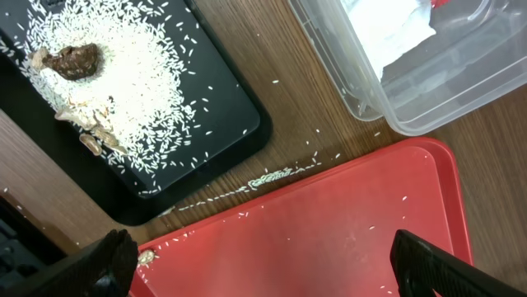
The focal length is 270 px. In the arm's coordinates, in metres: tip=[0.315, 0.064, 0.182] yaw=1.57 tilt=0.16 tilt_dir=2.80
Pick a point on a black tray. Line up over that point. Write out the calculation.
Black tray: at (110, 188)
Going straight down, the gripper lands at: (253, 125)
Offset right in the image ≈ -0.150 m
Offset up in the image ≈ -0.064 m
Image right, in the arm's axes = (cos(yaw), sin(yaw)) = (cos(1.57), sin(1.57)) = (0.001, 1.000)
Image up, in the arm's axes = (-sin(yaw), cos(yaw)) = (-1.000, 0.001)
Move = offset right * image right + offset up * image up = -0.150 * (0.001, 1.000) + (-0.064) * (-1.000, 0.001) = (0.064, -0.150) m
Target = tip + move = (0.315, 0.064) + (0.064, -0.150) = (0.379, -0.086) m
Distance to move = sqrt(0.064^2 + (-0.150)^2) = 0.163 m
Lined up already (within 0.02 m)? 0.163 >= 0.02, so no
